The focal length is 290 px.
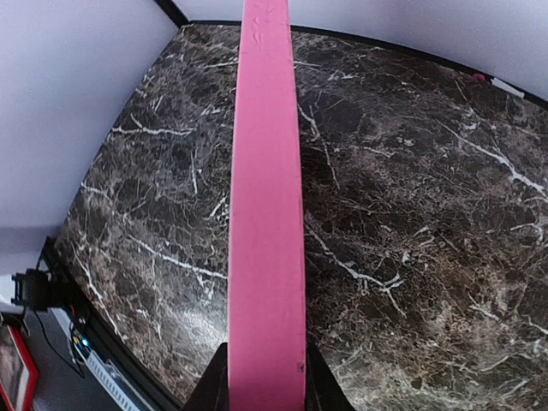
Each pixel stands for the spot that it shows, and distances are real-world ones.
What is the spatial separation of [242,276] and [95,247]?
61.8 centimetres

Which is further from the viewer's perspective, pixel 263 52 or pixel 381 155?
pixel 381 155

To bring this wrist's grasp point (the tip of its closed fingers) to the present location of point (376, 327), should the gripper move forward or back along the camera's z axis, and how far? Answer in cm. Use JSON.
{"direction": "forward", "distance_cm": 24.3}

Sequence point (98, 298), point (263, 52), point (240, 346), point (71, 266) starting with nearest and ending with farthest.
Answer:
1. point (240, 346)
2. point (263, 52)
3. point (98, 298)
4. point (71, 266)

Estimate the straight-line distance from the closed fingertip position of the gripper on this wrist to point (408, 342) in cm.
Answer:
31.0

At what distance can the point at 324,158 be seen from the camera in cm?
42.7

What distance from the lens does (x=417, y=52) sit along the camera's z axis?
0.417 metres

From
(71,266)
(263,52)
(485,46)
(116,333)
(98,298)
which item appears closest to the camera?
(263,52)

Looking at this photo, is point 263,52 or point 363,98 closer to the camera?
point 263,52

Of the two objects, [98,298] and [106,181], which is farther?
[106,181]

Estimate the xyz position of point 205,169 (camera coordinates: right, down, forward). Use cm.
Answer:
(-10.5, -6.3, 50.4)

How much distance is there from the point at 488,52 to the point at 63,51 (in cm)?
85.7

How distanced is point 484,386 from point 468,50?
1.636 feet

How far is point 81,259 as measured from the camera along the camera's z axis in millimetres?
574

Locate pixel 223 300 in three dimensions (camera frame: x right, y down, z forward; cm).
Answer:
(-6.4, 14.1, 42.4)

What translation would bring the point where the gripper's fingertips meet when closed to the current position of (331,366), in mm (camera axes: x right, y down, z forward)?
(86, 159, 248)

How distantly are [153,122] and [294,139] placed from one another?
1.965 ft

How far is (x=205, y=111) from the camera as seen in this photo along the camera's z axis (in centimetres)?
54.5

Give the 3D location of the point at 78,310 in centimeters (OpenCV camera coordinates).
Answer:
(-41.5, 23.0, 52.9)

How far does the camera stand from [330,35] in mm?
491

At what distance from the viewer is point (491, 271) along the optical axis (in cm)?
29.7

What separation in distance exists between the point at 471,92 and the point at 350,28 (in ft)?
0.824

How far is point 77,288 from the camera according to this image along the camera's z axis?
0.555 m

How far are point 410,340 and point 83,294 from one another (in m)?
0.633

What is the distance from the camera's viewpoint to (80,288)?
0.554 meters

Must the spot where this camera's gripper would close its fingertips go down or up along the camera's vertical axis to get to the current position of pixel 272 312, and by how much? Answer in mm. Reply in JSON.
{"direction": "up", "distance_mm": 25}

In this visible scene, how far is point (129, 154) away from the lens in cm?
60.1
